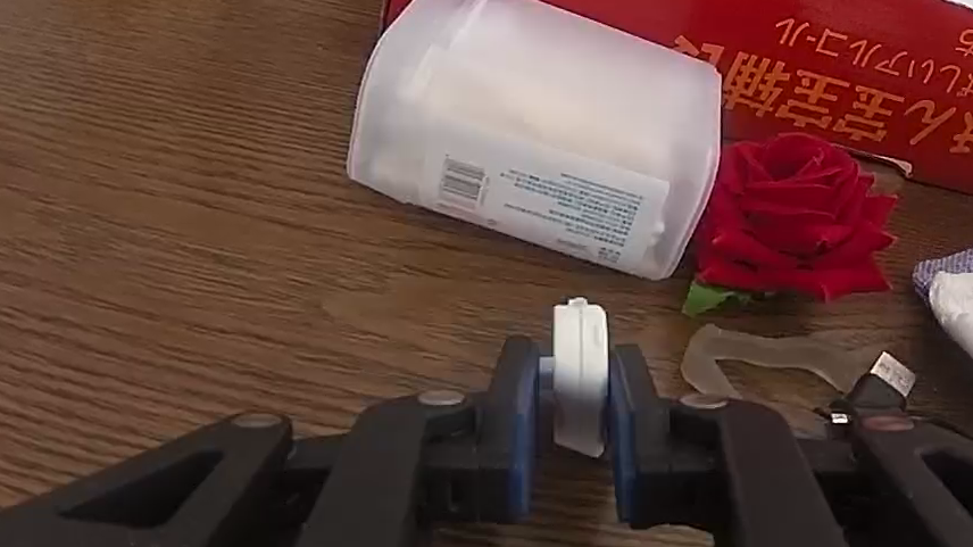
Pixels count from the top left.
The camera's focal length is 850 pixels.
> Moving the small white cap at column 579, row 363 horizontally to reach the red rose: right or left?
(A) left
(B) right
B
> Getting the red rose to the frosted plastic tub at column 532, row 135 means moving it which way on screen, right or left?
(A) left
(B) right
A
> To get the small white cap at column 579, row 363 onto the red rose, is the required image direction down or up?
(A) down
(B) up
B
